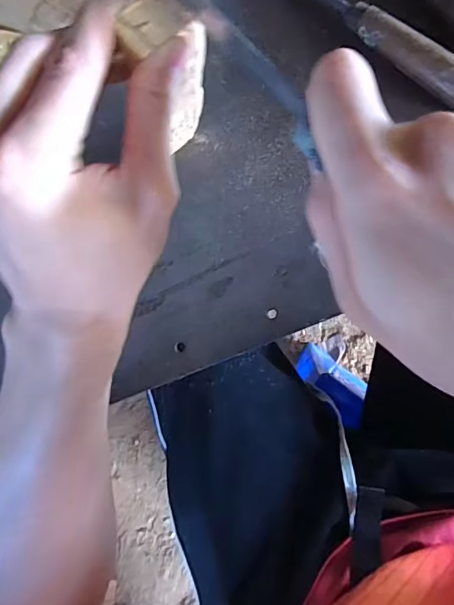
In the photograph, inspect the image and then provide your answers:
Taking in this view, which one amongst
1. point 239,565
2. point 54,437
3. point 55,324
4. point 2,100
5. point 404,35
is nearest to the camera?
point 2,100

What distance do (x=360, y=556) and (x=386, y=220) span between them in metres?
0.380

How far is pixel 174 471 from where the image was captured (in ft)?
1.557

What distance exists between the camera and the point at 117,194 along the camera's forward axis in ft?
0.570

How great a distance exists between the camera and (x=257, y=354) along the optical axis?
483 millimetres

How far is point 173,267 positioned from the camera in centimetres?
33.5

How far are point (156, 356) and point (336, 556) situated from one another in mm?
250

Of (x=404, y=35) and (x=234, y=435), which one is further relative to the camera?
(x=234, y=435)

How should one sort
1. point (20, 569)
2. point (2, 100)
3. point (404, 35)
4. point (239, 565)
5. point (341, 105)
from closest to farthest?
point (341, 105) → point (2, 100) → point (20, 569) → point (404, 35) → point (239, 565)

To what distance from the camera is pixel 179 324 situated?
0.333 metres

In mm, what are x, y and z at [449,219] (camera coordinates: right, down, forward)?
(61, -23, 113)

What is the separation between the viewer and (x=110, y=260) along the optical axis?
0.185m

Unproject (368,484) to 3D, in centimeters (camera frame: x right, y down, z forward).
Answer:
(13.1, 16.5, 41.3)

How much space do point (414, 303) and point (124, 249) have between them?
0.380 ft

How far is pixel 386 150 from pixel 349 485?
371 mm

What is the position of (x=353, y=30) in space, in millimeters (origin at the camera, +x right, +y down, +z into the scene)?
(98, -212, 315)

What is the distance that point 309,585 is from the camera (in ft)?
1.331

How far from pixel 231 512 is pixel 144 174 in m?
0.350

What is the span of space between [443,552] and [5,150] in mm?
405

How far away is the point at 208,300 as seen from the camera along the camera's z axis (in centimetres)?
32.7

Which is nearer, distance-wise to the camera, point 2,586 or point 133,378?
point 2,586

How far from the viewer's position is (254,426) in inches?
17.80

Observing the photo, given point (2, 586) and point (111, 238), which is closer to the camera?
point (111, 238)
